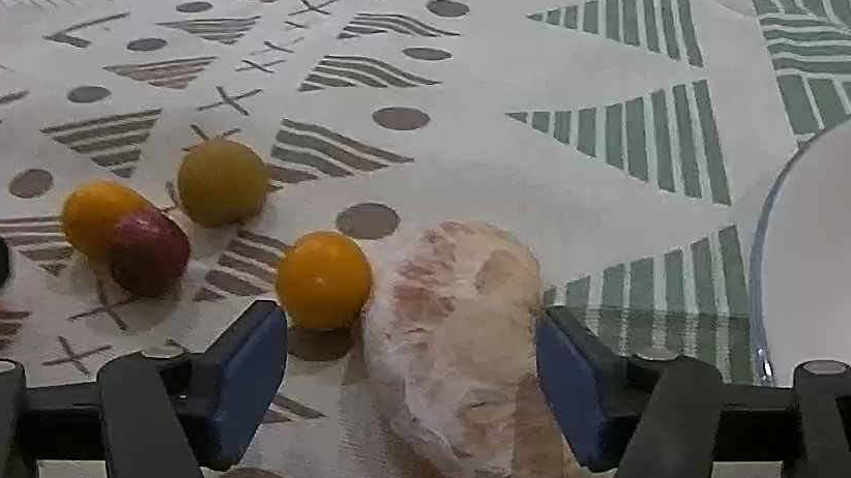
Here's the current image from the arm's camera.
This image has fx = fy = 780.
how far apart the orange at pixel (321,284) and the small dark red fruit at pixel (148,251)
Report lengths in m. Answer in JSON. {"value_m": 0.051}
the orange at pixel (321,284) how wide
Report lengths in m. Answer in JSON. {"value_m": 0.024}
